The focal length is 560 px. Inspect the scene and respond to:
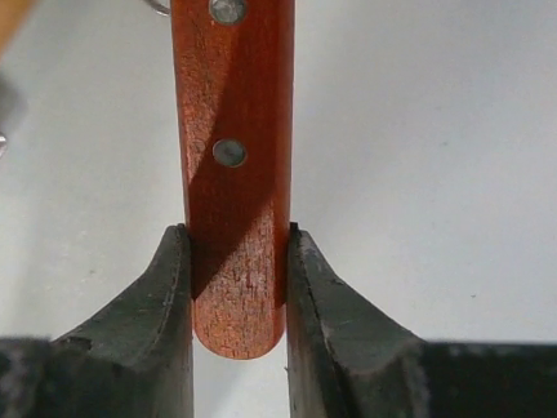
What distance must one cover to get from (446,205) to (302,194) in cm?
7.1

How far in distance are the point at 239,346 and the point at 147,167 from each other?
144 mm

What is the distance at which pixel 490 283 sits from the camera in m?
0.301

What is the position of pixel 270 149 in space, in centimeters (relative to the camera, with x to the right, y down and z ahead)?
(-0.2, -1.2, 11.4)

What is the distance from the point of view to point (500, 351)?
3.6 centimetres

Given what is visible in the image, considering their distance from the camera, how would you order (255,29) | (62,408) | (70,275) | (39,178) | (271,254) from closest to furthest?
(62,408) → (255,29) → (271,254) → (39,178) → (70,275)

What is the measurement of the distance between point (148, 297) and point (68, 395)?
2.50 inches

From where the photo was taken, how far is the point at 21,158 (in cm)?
26.4

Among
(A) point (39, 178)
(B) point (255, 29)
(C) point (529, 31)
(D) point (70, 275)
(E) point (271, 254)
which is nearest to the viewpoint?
(B) point (255, 29)

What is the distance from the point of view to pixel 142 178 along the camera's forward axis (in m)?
0.270

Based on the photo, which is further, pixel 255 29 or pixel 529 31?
pixel 529 31

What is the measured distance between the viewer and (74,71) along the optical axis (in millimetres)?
242

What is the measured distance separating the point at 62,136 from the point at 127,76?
0.148 feet

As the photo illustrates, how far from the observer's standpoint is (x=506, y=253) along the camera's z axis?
0.292m

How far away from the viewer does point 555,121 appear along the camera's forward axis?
0.838 feet

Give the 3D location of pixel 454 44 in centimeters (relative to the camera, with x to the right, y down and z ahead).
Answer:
(7.5, -7.1, 23.7)

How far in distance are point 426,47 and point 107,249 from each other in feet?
0.612

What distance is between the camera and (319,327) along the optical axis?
8.4 cm

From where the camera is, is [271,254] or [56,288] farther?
[56,288]

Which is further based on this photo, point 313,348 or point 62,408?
point 313,348

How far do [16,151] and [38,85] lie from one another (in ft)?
0.123

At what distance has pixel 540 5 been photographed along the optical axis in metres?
0.230

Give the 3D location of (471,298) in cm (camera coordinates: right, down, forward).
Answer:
(10.3, 4.8, 30.6)
